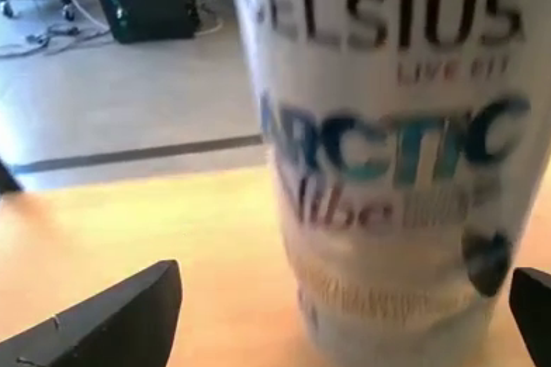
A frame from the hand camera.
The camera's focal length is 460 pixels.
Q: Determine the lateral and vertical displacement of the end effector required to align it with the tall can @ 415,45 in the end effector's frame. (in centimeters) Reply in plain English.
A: Just 0.1 centimetres right and 5.4 centimetres up.
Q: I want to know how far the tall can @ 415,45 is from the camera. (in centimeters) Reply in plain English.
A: Approximately 5.4 centimetres.
